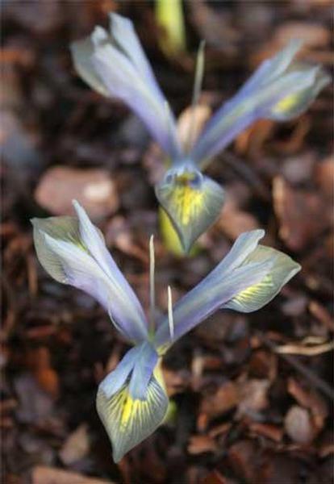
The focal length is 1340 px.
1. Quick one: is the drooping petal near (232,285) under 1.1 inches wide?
Yes
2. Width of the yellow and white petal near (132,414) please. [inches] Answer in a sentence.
My estimate is 0.6 inches.
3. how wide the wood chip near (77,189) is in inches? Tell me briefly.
Something like 0.6 inches.
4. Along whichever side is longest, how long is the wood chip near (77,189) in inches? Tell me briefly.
About 1.0 inches, I think.
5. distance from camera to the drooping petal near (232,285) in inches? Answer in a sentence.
It's roughly 12.2 inches from the lens.
